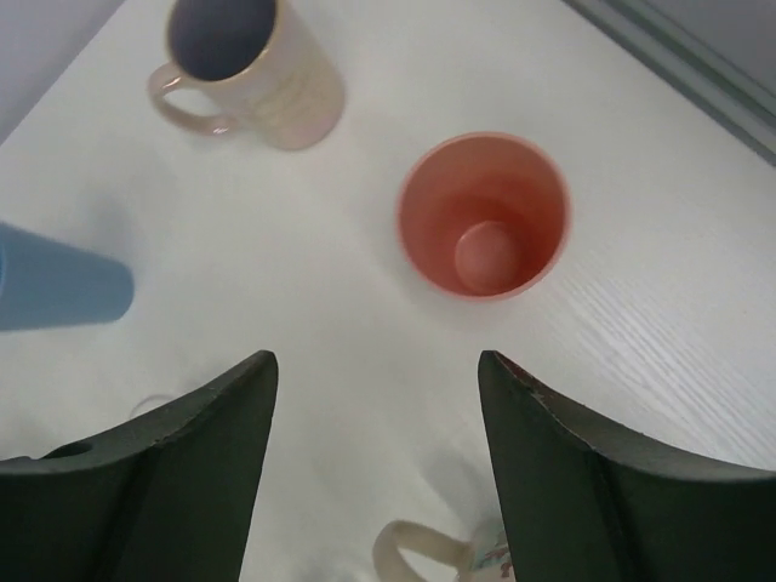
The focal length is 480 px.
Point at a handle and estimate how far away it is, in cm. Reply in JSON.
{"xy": [167, 78], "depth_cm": 33.3}
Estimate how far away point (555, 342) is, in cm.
34.3
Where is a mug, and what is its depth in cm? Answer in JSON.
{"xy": [279, 85], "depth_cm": 32.4}
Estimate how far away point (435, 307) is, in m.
0.368
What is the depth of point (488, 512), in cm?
34.4
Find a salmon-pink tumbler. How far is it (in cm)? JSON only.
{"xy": [483, 205], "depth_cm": 33.5}
